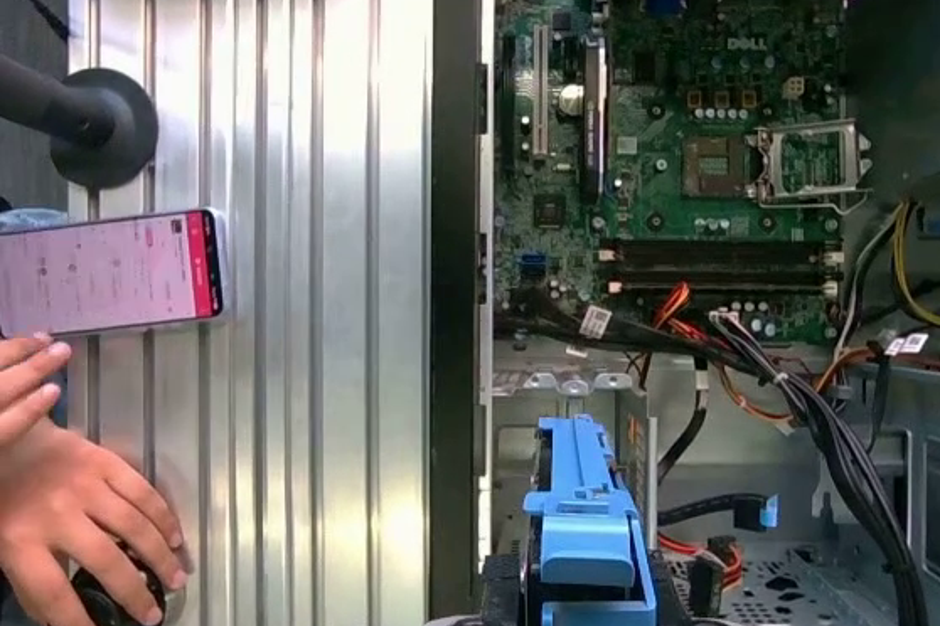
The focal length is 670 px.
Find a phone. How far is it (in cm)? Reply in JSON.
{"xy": [103, 276], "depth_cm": 45.8}
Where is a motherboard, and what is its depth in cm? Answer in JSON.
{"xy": [679, 143], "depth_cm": 44.9}
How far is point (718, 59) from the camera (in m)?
0.447
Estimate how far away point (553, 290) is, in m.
0.447
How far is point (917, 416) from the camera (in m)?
0.355
